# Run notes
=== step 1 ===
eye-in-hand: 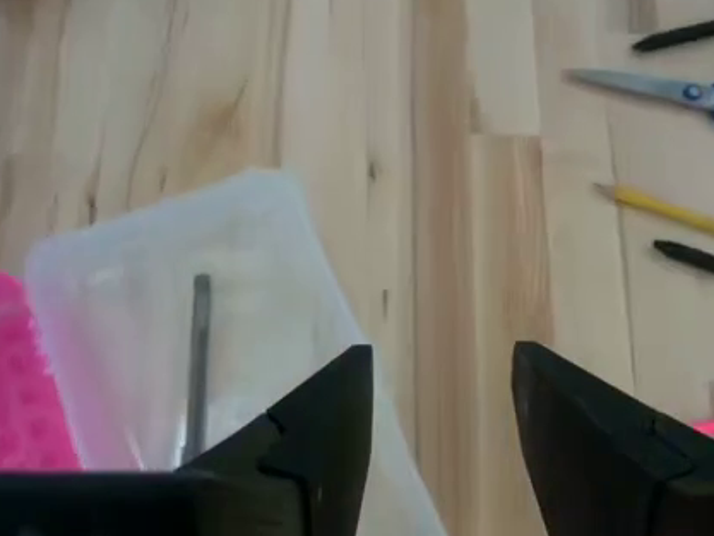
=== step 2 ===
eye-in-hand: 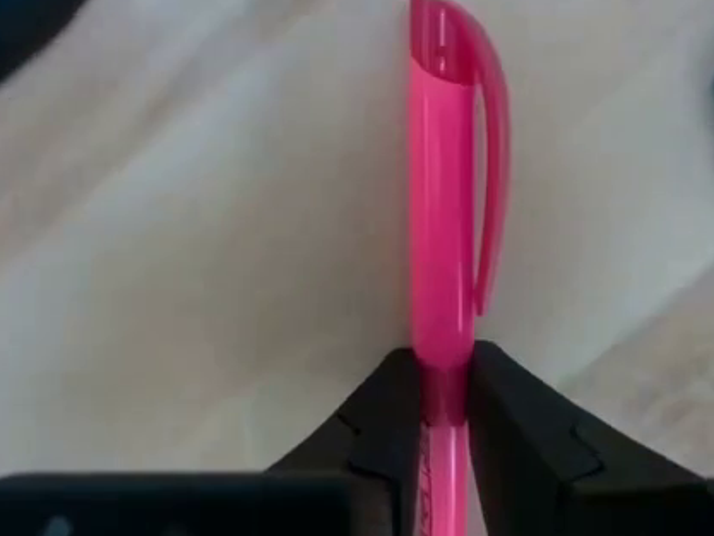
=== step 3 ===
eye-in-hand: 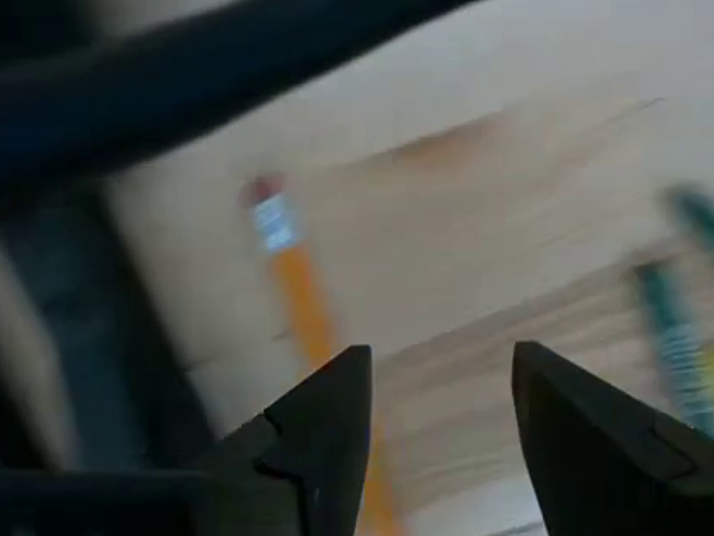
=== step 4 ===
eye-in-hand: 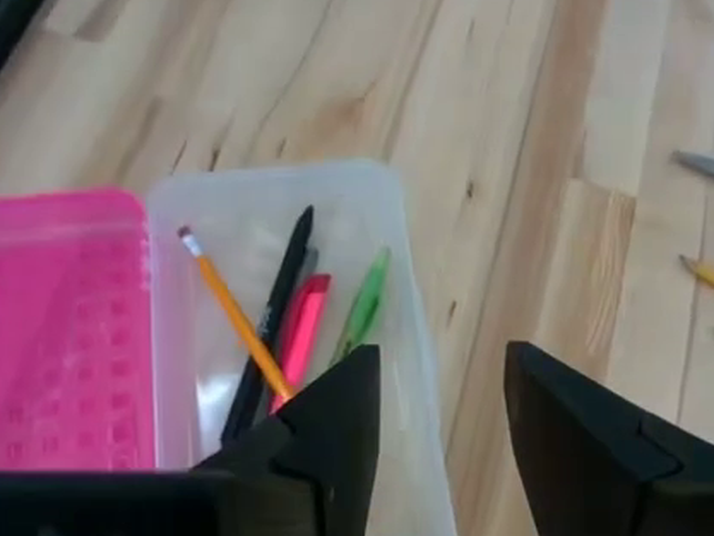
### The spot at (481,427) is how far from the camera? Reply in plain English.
The camera sees the spot at (481,427) at a depth of 30 cm.

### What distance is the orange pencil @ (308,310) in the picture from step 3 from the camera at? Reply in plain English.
The camera is separated from the orange pencil @ (308,310) in the picture from step 3 by 17 cm.

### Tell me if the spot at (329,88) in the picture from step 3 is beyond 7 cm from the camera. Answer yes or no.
yes

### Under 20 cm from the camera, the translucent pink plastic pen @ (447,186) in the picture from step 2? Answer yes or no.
yes

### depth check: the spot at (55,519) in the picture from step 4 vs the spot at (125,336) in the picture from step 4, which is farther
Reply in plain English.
Ranking the spot at (55,519) in the picture from step 4 and the spot at (125,336) in the picture from step 4 by depth, the farther comes out as the spot at (125,336) in the picture from step 4.

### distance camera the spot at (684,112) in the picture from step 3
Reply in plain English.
The camera sees the spot at (684,112) in the picture from step 3 at a depth of 15 cm.

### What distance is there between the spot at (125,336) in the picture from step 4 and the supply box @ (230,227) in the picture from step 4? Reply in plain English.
The spot at (125,336) in the picture from step 4 and the supply box @ (230,227) in the picture from step 4 are 8 cm apart.

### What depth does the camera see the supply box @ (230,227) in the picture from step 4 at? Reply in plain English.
From where the picture was taken, the supply box @ (230,227) in the picture from step 4 is about 32 cm away.

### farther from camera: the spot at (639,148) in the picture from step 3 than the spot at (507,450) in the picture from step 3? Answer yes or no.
no

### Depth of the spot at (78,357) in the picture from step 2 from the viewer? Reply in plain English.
The spot at (78,357) in the picture from step 2 lies at roughly 10 cm from the camera.

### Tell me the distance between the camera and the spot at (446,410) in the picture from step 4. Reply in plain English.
The photo places the spot at (446,410) in the picture from step 4 at a depth of 30 cm.

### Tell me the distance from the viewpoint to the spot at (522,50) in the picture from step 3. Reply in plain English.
The photo places the spot at (522,50) in the picture from step 3 at a depth of 14 cm.

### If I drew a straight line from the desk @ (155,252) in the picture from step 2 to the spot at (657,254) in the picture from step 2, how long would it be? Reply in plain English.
The desk @ (155,252) in the picture from step 2 and the spot at (657,254) in the picture from step 2 are 9 cm apart.

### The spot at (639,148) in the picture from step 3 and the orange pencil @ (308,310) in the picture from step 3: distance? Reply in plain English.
The distance of the spot at (639,148) in the picture from step 3 from the orange pencil @ (308,310) in the picture from step 3 is about 11 cm.

